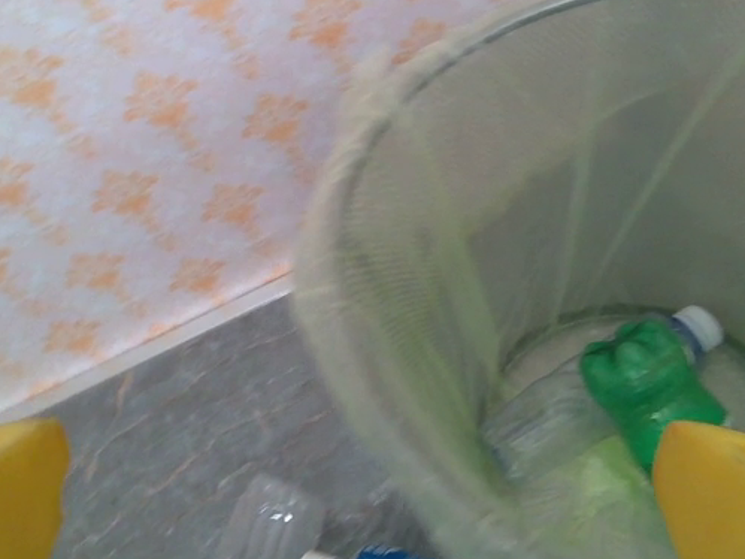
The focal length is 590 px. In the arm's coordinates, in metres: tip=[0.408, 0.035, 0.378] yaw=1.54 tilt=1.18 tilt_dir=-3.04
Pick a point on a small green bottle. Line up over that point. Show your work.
Small green bottle: pixel (639, 375)
Spot straight below the gripper: (461, 554)
Gap right in the picture ≈ 0.085 m
Gap up in the picture ≈ 0.127 m
Picture right, in the arm's axes = (cos(yaw), sin(yaw)) = (cos(1.54), sin(1.54)) = (0.031, 1.000)
Picture up, in the arm's axes = (-sin(yaw), cos(yaw)) = (-1.000, 0.031)
Move = gap right * picture right + gap up * picture up = 0.085 * (0.031, 1.000) + 0.127 * (-1.000, 0.031) = (-0.124, 0.089) m
Target = tip + move = (0.408, 0.035) + (-0.124, 0.089) = (0.284, 0.124) m
Distance to move = sqrt((-0.124)^2 + 0.089^2) = 0.153 m
Lined up already (within 0.02 m)? 0.153 >= 0.02, so no
